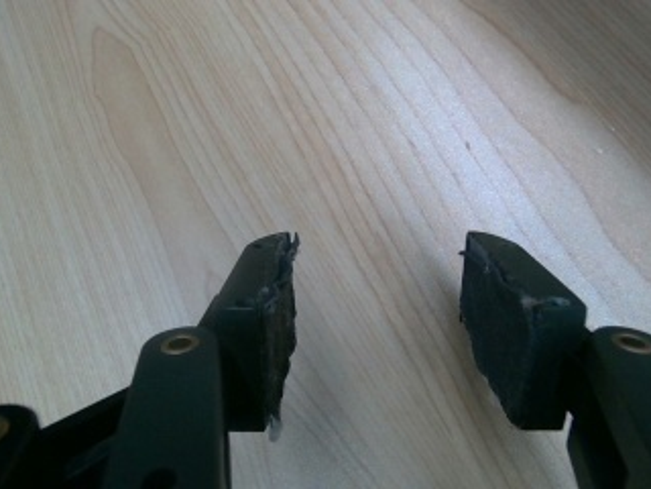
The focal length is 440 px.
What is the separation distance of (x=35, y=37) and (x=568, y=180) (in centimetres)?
23.3

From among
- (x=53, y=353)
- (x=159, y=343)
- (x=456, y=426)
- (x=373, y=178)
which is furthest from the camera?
(x=53, y=353)

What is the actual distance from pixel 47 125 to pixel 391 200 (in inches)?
6.04

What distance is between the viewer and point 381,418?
0.416ft

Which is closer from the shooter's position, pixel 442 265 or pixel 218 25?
pixel 442 265

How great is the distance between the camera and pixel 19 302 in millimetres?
175

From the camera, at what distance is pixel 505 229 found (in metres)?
0.129

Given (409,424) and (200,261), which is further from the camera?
(200,261)

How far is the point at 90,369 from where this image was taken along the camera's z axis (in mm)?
159

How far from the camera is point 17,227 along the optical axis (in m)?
0.185

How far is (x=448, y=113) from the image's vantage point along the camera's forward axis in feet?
0.466

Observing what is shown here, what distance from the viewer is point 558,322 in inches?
2.66

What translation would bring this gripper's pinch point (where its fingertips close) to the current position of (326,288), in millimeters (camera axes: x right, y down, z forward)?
(-13, 7, 28)

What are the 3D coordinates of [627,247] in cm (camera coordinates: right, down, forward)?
(8.4, 0.1, 11.8)

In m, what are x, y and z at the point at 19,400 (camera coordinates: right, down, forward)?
(-0.112, 0.057, 0.165)

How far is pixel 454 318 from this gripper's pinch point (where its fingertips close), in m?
0.032

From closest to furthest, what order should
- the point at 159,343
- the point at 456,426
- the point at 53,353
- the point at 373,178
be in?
the point at 159,343 → the point at 456,426 → the point at 373,178 → the point at 53,353

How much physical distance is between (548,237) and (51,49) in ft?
0.720

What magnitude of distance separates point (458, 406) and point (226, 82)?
13.9cm

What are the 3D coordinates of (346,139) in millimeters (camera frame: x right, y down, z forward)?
(7, -36, 150)

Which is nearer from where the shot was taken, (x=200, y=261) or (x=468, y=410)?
(x=468, y=410)

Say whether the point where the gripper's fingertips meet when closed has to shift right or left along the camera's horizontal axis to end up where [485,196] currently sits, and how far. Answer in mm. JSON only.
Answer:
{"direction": "right", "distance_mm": 35}

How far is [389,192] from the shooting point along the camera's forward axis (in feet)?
0.464

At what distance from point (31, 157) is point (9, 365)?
0.278ft

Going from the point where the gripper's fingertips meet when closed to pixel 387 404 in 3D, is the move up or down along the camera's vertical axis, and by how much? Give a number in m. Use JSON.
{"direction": "down", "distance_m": 0.040}

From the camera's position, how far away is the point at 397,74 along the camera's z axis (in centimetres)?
15.0

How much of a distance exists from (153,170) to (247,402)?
121 millimetres
